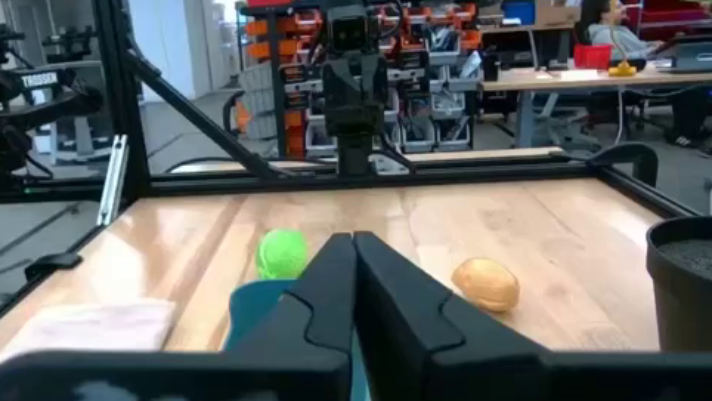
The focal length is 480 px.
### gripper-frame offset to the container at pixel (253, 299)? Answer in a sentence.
The hand-frame displacement from the fingertips to the container at pixel (253, 299) is 5.1 centimeters to the left, 17.3 centimeters down and 22.3 centimeters forward.

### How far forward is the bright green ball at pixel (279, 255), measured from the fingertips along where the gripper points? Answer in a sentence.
Measured along the approach axis, the fingertips are short of the bright green ball at pixel (279, 255) by 32.8 centimeters.

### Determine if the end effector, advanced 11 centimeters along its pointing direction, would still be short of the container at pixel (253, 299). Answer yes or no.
Yes.

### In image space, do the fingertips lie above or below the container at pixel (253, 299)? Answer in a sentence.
In the image, the fingertips are above the container at pixel (253, 299).

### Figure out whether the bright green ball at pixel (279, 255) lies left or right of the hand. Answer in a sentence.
Measured against the claw, the bright green ball at pixel (279, 255) lies left.

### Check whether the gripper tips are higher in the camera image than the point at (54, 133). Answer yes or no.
No.

